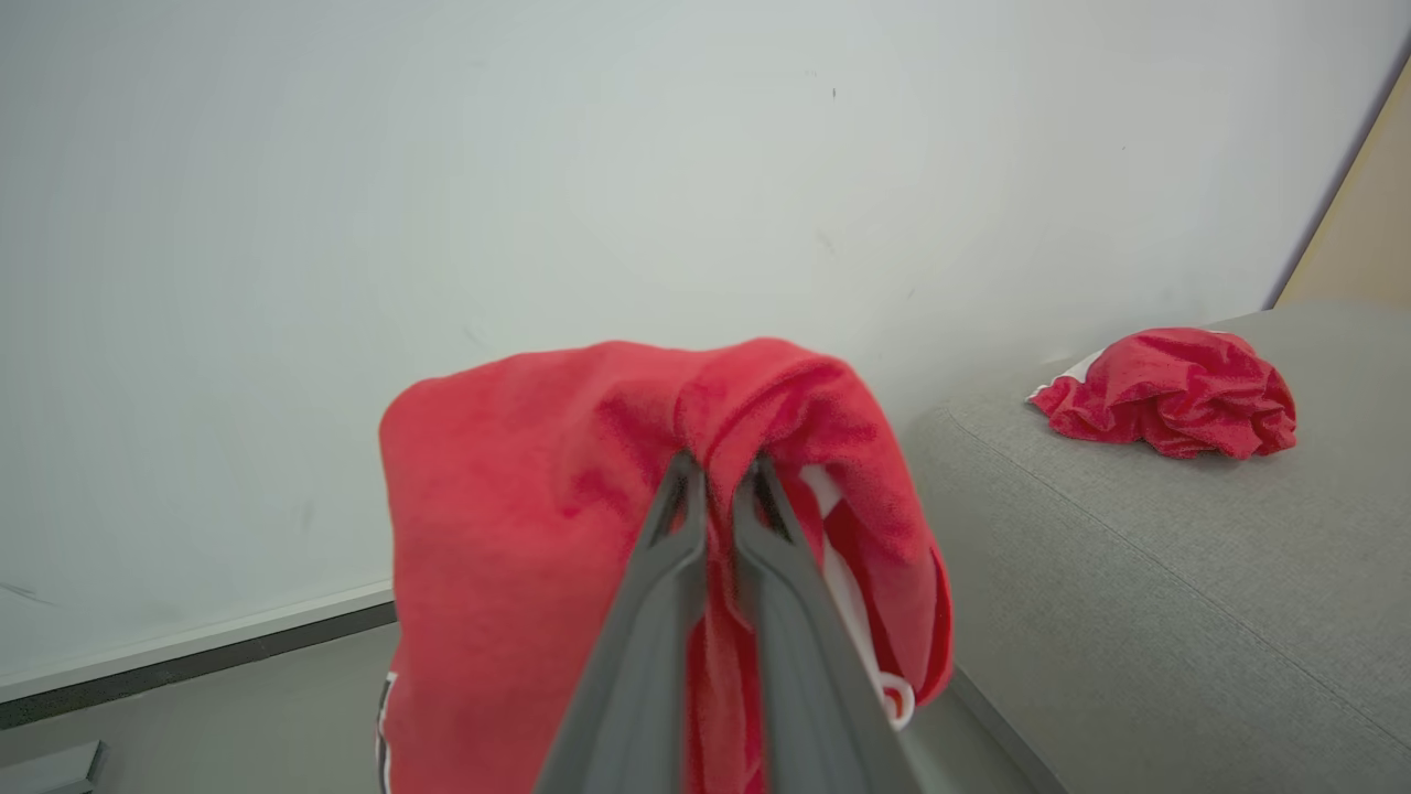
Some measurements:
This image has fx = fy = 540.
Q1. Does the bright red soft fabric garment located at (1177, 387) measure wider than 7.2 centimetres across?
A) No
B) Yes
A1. B

